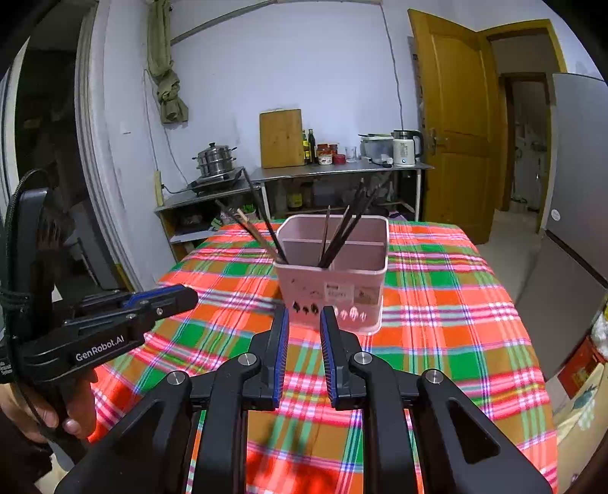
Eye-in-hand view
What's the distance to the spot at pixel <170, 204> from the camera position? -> The camera is separated from the spot at pixel <170, 204> by 1.35 metres.
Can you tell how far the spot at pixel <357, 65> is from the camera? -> The spot at pixel <357, 65> is at a depth of 1.32 metres.
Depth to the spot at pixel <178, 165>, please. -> The camera sees the spot at pixel <178, 165> at a depth of 1.58 metres.
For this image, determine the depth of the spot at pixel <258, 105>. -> From the viewpoint of this photo, the spot at pixel <258, 105> is 1.48 metres away.
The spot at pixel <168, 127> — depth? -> The range from the camera to the spot at pixel <168, 127> is 1.45 metres.
